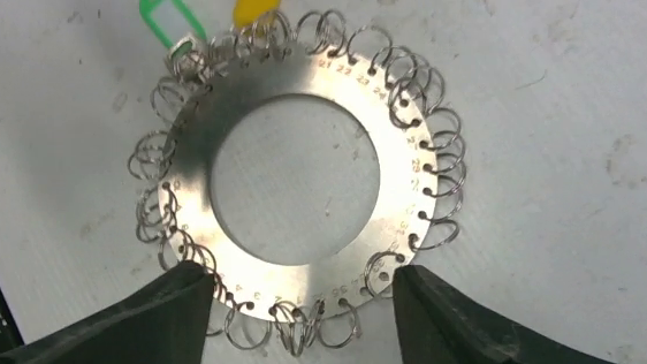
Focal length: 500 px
Suppose the green tag @ (x=166, y=15) gets flicked horizontally so it crosses the whole picture before leaving. Does it go left or right?
right
After flipping this image so top swaps with bottom, is the green tag @ (x=166, y=15) on the left or right?
left
